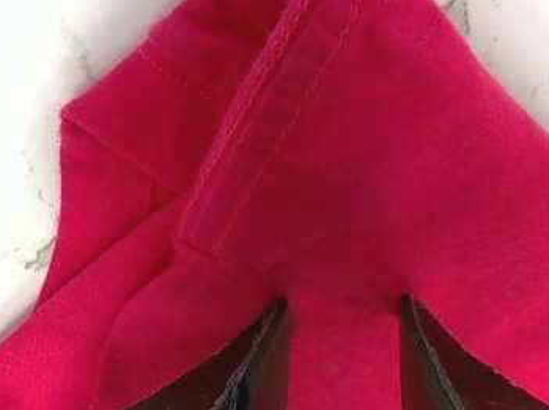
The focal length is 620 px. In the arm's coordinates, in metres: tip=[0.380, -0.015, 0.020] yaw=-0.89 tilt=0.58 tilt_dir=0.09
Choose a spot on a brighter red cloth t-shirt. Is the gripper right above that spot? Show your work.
Brighter red cloth t-shirt: at (304, 142)
Spot straight below the gripper: (315, 281)
Offset right in the picture ~ -0.003 m
Offset up in the picture ~ 0.039 m
Picture right, in the arm's axes = (cos(yaw), sin(yaw)) = (cos(-0.89), sin(-0.89)) = (0.629, -0.777)
Picture up, in the arm's axes = (-sin(yaw), cos(yaw)) = (0.777, 0.629)
Move = offset right * picture right + offset up * picture up = -0.003 * (0.629, -0.777) + 0.039 * (0.777, 0.629) = (0.028, 0.027) m
Target = tip + move = (0.380, -0.015) + (0.028, 0.027) = (0.408, 0.012) m
Distance to move = sqrt(0.028**2 + 0.027**2) = 0.039 m
Lined up (within 0.02 m)? 0.039 >= 0.02, so no
